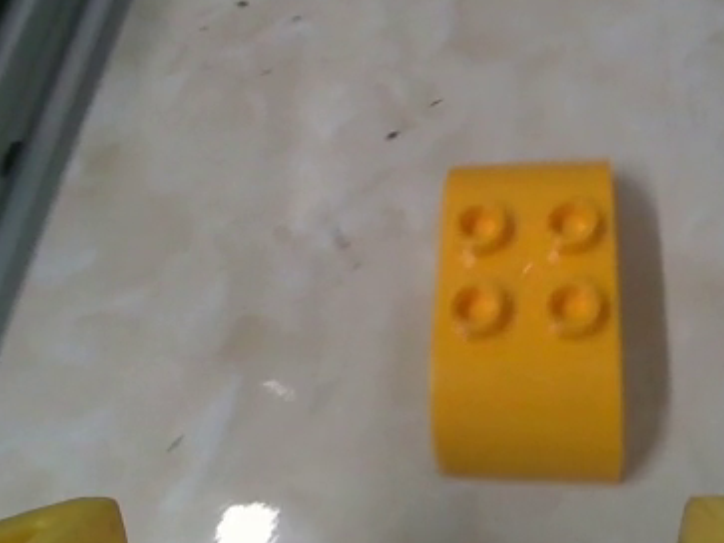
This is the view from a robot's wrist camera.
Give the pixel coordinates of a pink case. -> not visible
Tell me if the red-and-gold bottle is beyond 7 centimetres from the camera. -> not visible
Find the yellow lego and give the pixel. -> (535, 322)
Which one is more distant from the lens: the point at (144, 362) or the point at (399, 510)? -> point at (144, 362)
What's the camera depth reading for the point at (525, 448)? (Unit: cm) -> 13.1
